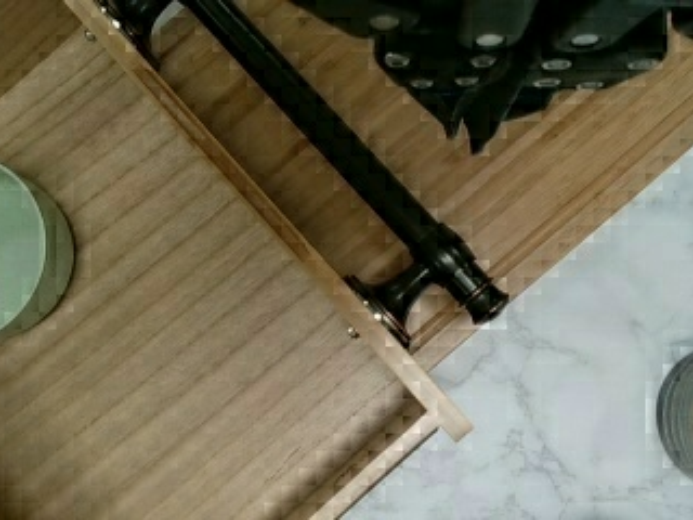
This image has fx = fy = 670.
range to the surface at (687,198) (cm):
44.3
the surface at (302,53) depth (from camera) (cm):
45.2
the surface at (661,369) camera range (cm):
43.3
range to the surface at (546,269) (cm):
42.9
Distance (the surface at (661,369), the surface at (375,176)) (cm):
22.8
